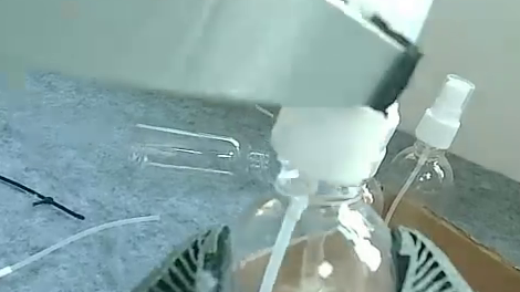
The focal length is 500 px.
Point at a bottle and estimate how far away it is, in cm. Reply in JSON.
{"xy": [310, 287], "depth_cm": 10.4}
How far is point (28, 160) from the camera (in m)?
0.393
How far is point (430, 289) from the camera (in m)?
0.098
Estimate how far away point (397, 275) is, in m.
0.109
